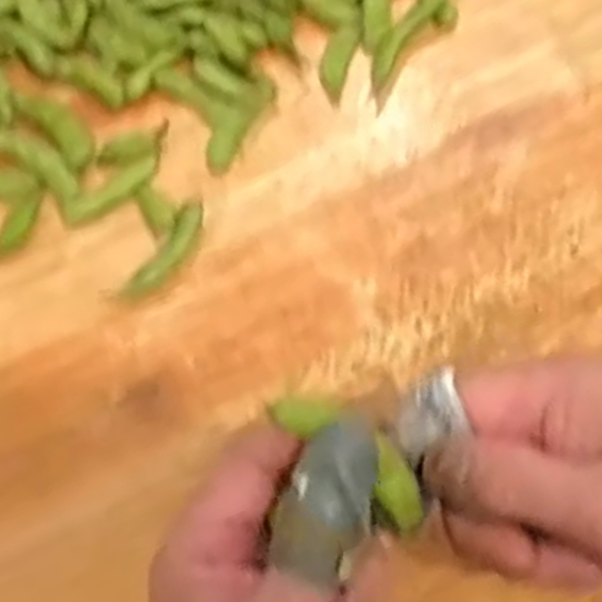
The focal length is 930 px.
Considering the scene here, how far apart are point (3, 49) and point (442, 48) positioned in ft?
0.696

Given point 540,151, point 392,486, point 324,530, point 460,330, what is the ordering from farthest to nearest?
point 540,151 > point 460,330 > point 392,486 > point 324,530

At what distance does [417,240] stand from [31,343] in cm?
16.6

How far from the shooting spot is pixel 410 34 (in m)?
0.447

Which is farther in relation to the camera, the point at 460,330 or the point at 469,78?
the point at 469,78

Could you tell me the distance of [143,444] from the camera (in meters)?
0.365

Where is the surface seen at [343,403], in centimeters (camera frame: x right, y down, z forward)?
(1.7, 4.0, 36.3)

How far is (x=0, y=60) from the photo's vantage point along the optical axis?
17.73 inches

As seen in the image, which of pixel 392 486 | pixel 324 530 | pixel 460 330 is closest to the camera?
pixel 324 530

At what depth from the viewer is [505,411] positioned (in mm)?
271

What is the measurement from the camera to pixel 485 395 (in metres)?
0.274

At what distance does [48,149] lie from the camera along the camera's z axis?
16.84 inches

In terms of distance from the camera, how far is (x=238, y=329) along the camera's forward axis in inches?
15.04

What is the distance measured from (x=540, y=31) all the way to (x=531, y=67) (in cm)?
2.3

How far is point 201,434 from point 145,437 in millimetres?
22

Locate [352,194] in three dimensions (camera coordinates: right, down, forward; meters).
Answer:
(0.023, -0.047, 0.407)

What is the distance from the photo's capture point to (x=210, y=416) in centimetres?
36.8

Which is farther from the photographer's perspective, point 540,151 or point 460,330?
point 540,151

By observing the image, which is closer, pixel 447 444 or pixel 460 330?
pixel 447 444

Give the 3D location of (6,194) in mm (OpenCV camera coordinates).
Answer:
(-131, -48, 420)

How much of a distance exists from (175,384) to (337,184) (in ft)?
0.372

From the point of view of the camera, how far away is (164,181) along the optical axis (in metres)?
0.419
